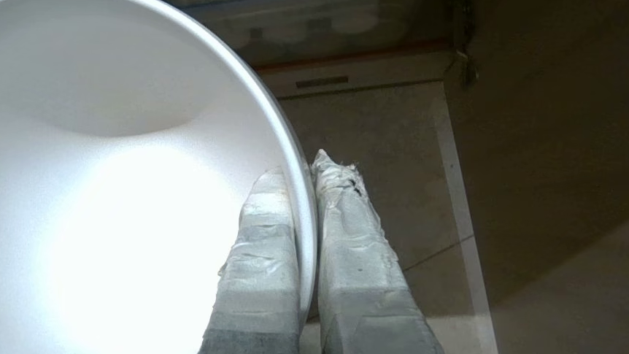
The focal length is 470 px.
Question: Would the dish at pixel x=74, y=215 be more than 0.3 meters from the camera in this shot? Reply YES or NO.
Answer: NO

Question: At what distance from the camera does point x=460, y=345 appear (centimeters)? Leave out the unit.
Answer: 70.3

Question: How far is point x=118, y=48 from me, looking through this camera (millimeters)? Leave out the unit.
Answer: 128

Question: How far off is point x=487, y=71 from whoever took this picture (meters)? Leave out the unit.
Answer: 0.507

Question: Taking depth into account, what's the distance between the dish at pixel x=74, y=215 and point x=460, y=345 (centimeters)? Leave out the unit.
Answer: 66.8

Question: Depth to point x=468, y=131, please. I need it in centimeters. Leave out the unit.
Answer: 60.2

